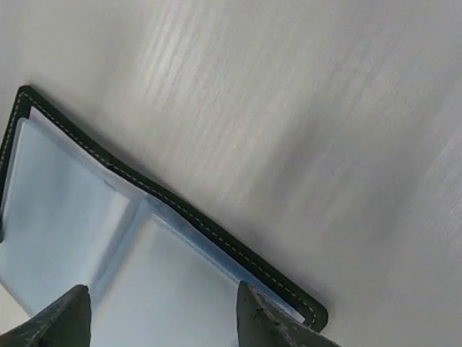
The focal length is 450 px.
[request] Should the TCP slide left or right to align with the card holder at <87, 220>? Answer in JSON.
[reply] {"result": "left"}
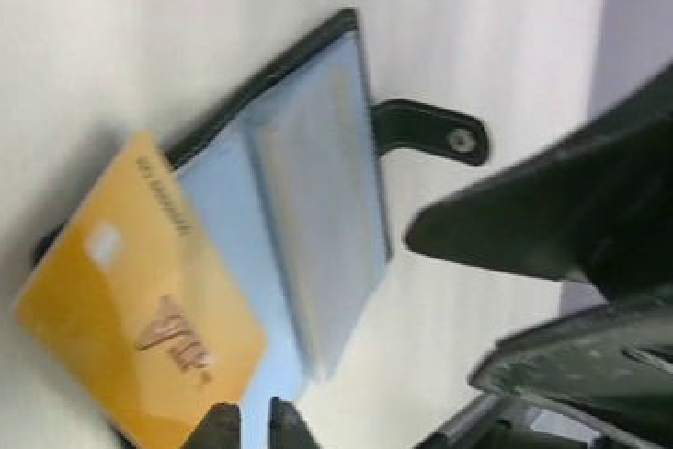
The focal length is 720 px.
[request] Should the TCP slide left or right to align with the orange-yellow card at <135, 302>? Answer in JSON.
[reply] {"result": "left"}
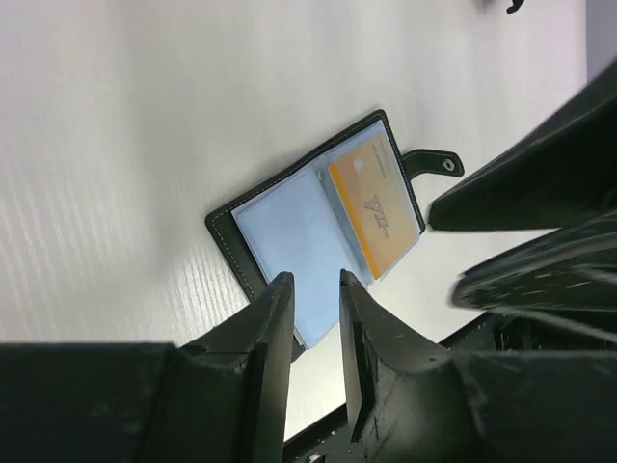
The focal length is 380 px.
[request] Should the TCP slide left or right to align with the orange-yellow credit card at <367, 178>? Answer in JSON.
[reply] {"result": "right"}
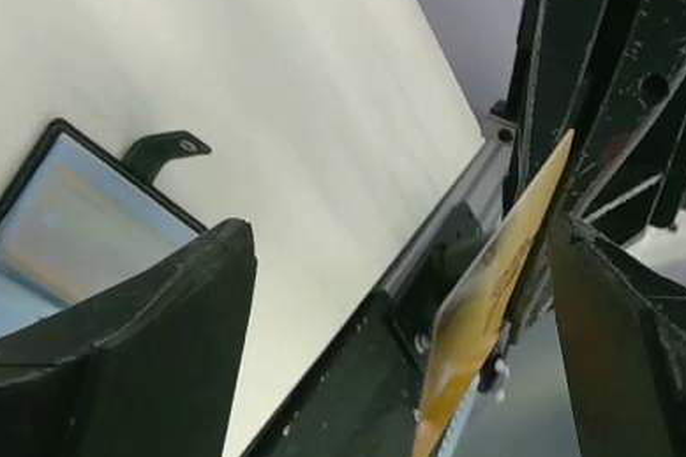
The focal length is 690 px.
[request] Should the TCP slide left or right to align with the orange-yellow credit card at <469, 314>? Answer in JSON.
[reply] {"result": "right"}
